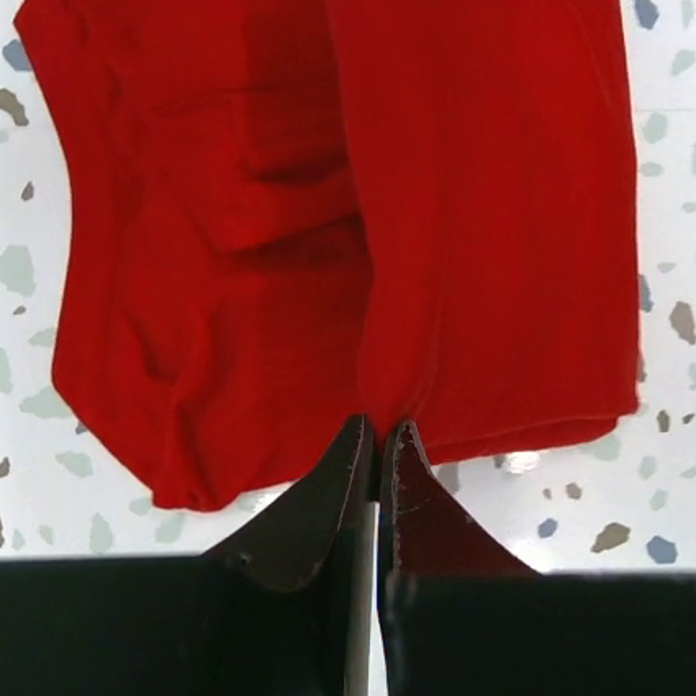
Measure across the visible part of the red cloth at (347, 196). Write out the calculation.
Real size ≈ 23.7 cm
Edges: (73, 224), (633, 168)
Apparent size = sqrt((633 - 73)^2 + (224 - 168)^2) = 563 px
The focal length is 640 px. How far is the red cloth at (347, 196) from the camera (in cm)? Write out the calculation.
Depth = focal length * real size / apparent size = 640 * 23.7 / 563 = 26.9 cm
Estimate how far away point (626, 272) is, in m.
0.272
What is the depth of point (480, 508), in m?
0.288
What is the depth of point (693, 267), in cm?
30.2
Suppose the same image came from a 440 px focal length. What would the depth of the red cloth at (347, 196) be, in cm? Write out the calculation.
Depth = focal length * real size / apparent size = 440 * 23.7 / 563 = 18.5 cm
